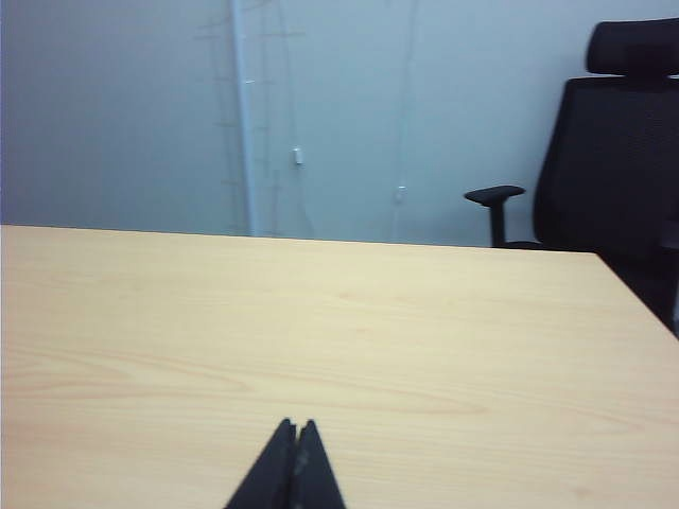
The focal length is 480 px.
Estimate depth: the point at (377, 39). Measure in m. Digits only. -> 1.72
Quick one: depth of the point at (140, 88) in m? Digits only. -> 1.78
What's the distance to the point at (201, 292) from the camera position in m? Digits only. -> 0.61
